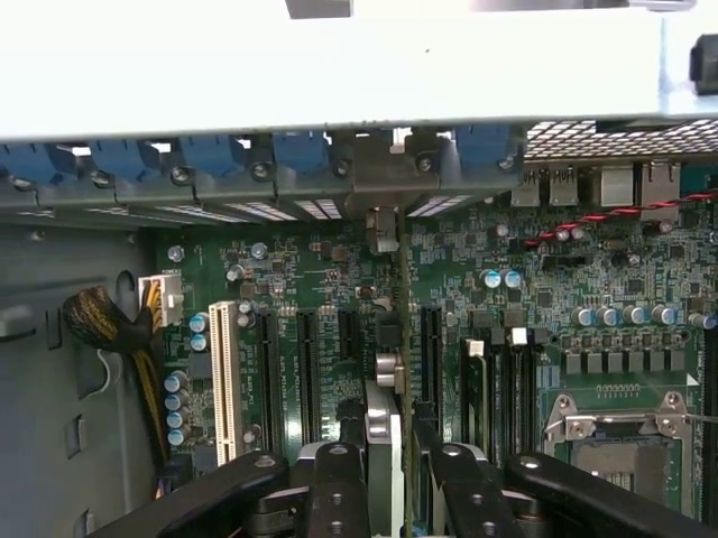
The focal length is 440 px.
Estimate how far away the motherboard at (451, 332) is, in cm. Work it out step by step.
Physical size ~ 26.4 cm
Edges: (183, 309), (706, 355)
Size in the image = sqrt((706 - 183)**2 + (355 - 309)**2) = 525 px
Distance = focal length * physical size / size in the image = 440 * 26.4 / 525 = 22.1 cm
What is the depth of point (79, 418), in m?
0.17
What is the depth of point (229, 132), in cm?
7.1
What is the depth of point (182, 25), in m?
0.07
